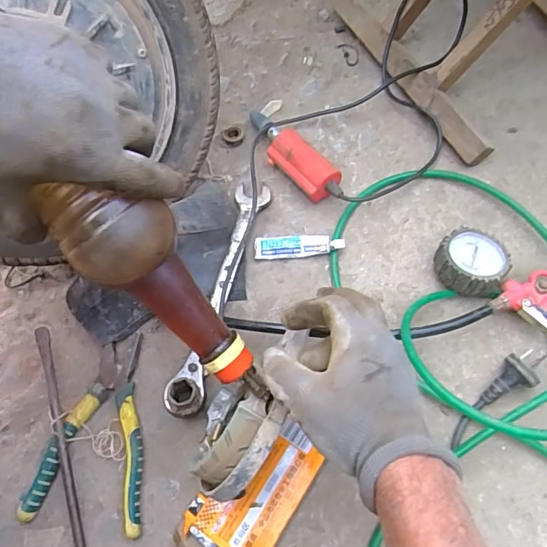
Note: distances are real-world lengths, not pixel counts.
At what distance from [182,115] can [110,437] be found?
0.33 meters

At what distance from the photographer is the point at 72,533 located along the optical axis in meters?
0.43

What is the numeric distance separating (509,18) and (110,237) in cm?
52.5

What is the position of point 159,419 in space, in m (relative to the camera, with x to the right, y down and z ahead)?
(-0.114, 0.147, 0.472)

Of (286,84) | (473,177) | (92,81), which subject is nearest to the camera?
(92,81)

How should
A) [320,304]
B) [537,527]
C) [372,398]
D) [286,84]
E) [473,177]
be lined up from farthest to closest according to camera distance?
[286,84] > [473,177] > [537,527] > [320,304] > [372,398]

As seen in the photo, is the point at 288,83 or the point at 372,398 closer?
the point at 372,398

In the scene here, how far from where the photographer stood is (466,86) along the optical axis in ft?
2.08

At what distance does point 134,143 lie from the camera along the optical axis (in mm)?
283

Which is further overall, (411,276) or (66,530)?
(411,276)

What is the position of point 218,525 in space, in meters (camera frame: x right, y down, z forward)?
(-0.049, 0.225, 0.420)

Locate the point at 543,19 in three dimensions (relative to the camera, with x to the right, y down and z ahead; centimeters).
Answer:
(38.9, -36.6, 67.9)

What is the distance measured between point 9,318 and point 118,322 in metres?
0.13

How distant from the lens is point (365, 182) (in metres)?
0.57

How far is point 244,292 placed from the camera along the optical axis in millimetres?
516

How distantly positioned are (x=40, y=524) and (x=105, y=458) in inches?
3.19

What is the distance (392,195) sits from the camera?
56.4 centimetres

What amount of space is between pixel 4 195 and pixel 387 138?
1.548 feet

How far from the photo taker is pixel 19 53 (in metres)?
0.23

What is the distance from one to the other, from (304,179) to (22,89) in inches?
13.70

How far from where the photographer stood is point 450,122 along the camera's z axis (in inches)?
22.56

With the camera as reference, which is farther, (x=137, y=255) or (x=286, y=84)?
(x=286, y=84)

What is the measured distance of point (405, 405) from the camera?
294mm
